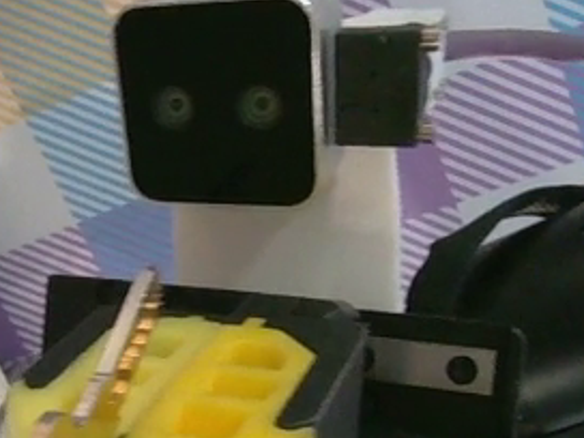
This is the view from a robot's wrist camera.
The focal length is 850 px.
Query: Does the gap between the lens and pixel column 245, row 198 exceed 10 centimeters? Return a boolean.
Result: True
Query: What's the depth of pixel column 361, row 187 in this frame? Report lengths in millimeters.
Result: 177 millimeters
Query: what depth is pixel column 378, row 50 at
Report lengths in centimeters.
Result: 16.6 centimeters
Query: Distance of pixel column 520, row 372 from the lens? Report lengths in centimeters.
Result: 17.4 centimeters
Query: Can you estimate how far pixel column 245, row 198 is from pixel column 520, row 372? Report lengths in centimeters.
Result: 6.4 centimeters
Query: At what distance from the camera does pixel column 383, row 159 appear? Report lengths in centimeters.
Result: 17.6 centimeters
